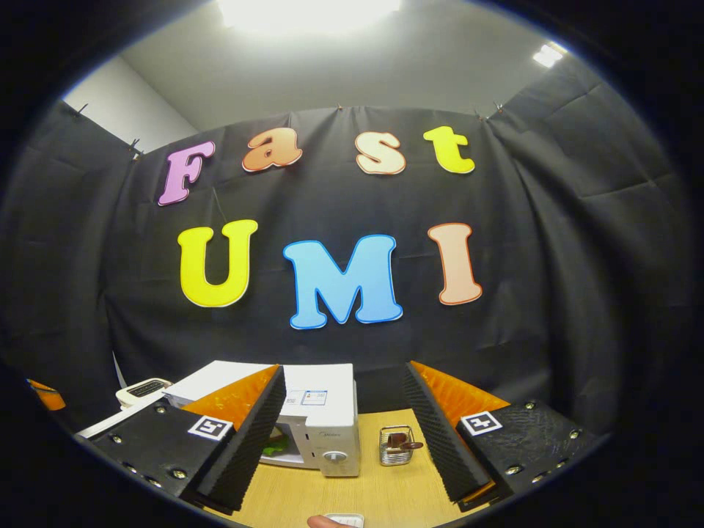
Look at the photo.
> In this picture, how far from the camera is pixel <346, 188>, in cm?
71cm.
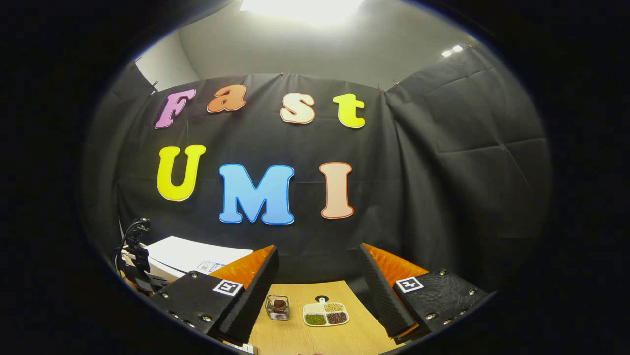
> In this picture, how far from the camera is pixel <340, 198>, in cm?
72cm.
